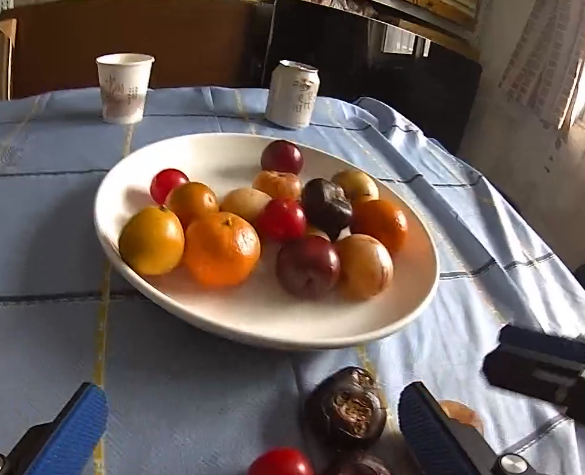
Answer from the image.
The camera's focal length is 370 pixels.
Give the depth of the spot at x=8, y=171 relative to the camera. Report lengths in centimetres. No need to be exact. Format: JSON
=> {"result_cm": 29}
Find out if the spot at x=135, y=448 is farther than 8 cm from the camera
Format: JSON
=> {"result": true}
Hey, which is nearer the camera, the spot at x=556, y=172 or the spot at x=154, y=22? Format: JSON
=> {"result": "spot at x=154, y=22"}
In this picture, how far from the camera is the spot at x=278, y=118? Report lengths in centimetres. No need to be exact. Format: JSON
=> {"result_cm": 50}
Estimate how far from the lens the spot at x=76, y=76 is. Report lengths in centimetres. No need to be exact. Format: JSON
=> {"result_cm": 99}
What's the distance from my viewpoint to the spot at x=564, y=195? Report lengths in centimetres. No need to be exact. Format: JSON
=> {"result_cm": 119}
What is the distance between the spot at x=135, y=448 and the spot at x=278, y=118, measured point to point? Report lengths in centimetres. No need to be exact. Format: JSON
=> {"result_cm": 45}
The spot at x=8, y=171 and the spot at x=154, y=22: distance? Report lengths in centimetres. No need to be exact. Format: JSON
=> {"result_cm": 98}
